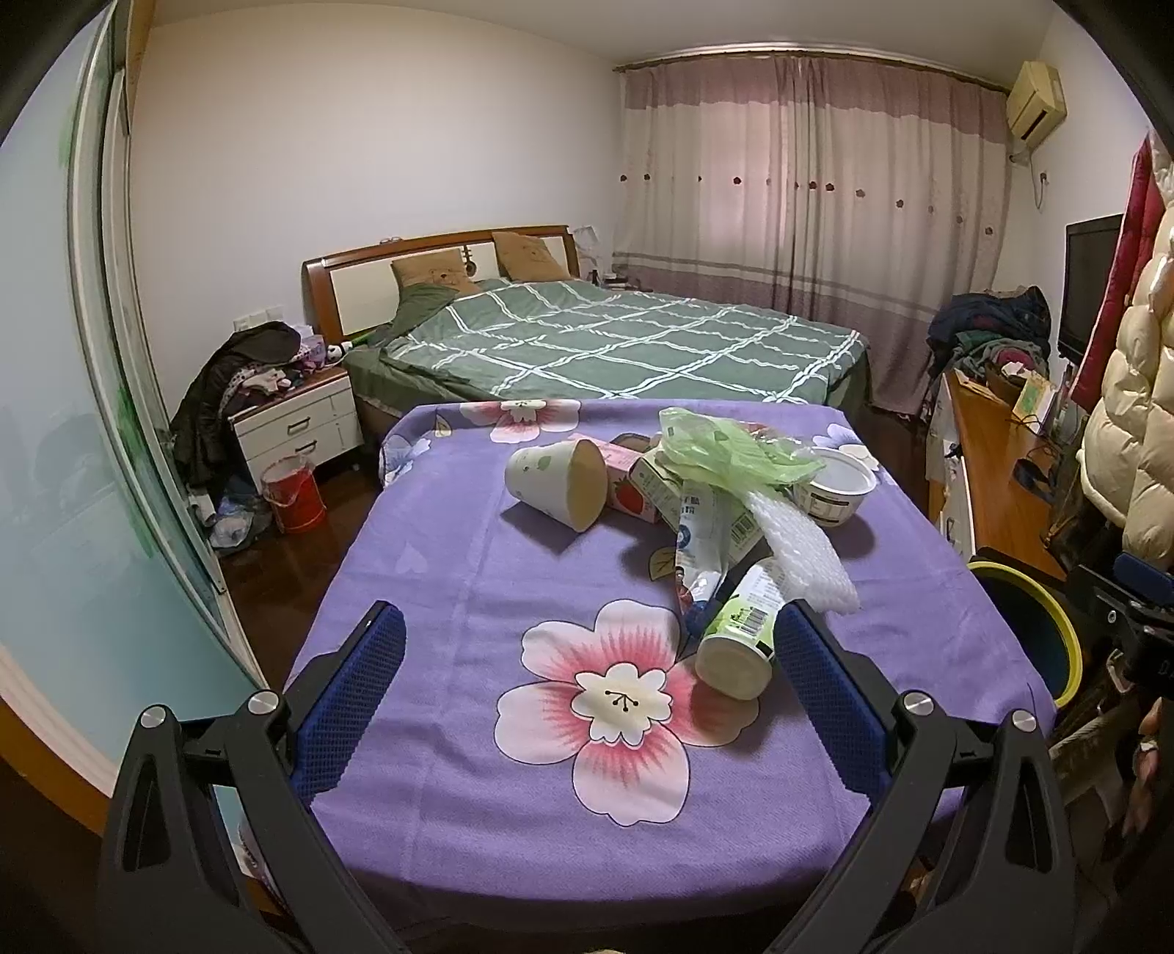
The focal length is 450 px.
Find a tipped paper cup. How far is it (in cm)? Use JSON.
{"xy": [558, 483], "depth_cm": 39.5}
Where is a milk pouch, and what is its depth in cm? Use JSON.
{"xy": [709, 536], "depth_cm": 33.1}
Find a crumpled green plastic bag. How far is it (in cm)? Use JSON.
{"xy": [727, 459], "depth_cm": 34.8}
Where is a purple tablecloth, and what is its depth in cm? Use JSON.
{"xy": [456, 558], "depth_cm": 38.8}
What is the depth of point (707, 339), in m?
1.68
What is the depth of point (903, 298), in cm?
218.0
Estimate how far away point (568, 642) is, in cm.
30.9
